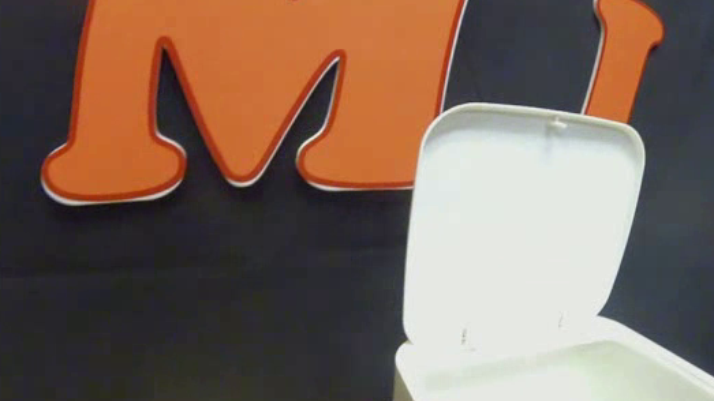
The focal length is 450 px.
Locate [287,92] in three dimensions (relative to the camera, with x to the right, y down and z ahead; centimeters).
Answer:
(-5.6, -9.6, 33.1)

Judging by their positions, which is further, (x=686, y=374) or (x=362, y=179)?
(x=362, y=179)

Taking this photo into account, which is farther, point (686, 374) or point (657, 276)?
point (657, 276)

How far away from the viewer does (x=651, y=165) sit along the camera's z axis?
53.7 centimetres

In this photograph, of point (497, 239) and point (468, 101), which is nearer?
point (497, 239)

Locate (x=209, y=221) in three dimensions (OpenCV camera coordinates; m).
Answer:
(-0.120, 0.017, 0.340)

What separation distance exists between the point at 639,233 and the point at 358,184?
0.46 meters

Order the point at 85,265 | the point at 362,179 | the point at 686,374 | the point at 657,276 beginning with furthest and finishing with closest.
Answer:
1. the point at 657,276
2. the point at 362,179
3. the point at 85,265
4. the point at 686,374

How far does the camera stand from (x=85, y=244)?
0.981ft

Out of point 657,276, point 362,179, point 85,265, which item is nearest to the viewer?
point 85,265

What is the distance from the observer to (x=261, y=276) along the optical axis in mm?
371

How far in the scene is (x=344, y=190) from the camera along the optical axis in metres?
0.38

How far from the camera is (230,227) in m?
0.35

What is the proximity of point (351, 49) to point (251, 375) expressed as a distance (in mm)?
350

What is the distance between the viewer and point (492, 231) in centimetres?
28.8

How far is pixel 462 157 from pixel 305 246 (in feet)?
0.58

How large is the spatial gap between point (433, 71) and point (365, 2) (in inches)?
3.74

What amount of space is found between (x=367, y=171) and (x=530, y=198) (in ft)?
0.48

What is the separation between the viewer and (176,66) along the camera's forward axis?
0.950 feet

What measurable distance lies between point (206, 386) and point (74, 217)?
0.22 m

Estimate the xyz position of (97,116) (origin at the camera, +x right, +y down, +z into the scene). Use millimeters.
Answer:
(-193, -74, 277)

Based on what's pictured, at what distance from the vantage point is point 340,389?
1.444 feet

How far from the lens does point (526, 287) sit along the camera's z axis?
30.8 cm
